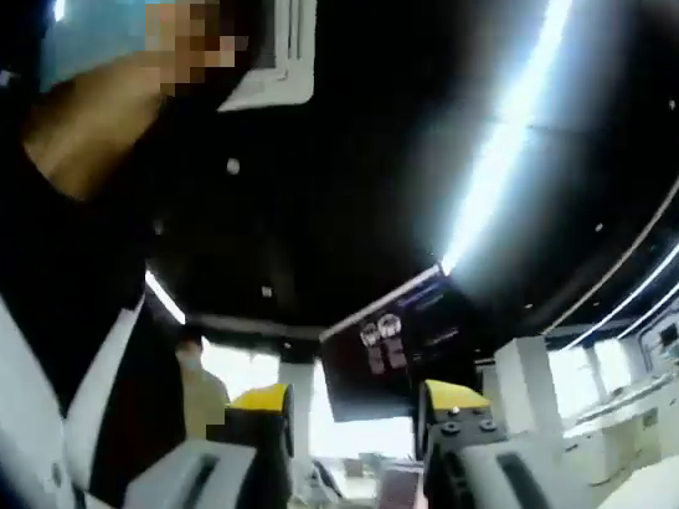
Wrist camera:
What's the distance between the hanging screen at (x=397, y=354) and point (x=233, y=112)? Tell me briefly. Answer: A straight line from the hanging screen at (x=397, y=354) to point (x=233, y=112) would be 1.79 metres long.
The hanging screen at (x=397, y=354) nearer to the lens than point (x=519, y=109)? Answer: yes
How much farther from the camera is point (x=499, y=256) than point (x=233, y=112)? Tell me briefly. Answer: The range offset of point (x=499, y=256) beyond point (x=233, y=112) is 0.91 metres.
Estimate how far from the lens point (x=520, y=240) is. Tell me briefly. Answer: Relative to the camera, point (x=520, y=240) sits at a depth of 2.23 metres.
Is point (x=526, y=373) more in the foreground than point (x=479, y=163)? Answer: no
